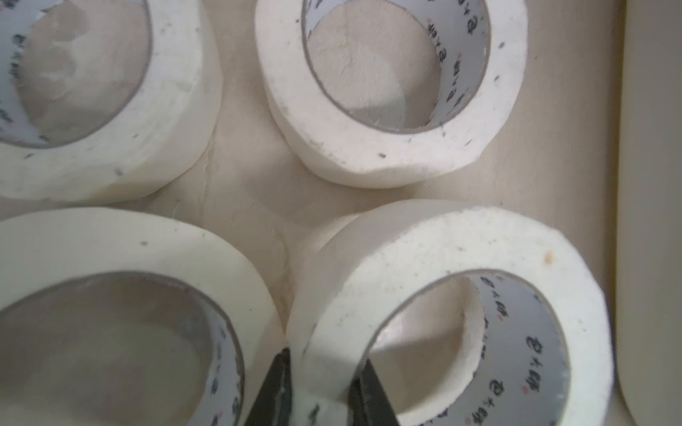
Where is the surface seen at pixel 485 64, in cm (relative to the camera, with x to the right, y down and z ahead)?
(5.8, -5.7, 11.6)

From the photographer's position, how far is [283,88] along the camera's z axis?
101 millimetres

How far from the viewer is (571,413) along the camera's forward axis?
0.322 ft

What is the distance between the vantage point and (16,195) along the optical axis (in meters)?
0.088

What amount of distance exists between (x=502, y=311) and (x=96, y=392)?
0.180 metres

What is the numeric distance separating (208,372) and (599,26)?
260mm

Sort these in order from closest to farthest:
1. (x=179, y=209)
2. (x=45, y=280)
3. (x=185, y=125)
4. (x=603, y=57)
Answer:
(x=45, y=280) → (x=185, y=125) → (x=179, y=209) → (x=603, y=57)

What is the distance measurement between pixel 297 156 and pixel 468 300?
0.348 feet

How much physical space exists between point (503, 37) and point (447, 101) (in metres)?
0.029

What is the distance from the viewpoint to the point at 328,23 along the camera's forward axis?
0.435 feet

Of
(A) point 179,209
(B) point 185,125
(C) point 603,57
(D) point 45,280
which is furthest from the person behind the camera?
(C) point 603,57

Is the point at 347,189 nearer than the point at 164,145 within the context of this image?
No

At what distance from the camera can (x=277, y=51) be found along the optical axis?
10.1 cm

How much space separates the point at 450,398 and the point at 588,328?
0.062 m

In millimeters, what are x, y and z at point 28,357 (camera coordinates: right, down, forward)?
(-139, 60, 112)

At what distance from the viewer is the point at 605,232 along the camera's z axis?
15.8cm

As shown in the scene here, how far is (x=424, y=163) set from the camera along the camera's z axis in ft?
0.363

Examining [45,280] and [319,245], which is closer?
[45,280]

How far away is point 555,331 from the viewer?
98mm

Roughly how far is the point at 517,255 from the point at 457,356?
0.069 meters

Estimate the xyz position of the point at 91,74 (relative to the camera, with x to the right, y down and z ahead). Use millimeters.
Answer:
(-112, -58, 116)

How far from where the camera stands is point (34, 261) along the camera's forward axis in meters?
0.077

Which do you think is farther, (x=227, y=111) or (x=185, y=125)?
(x=227, y=111)
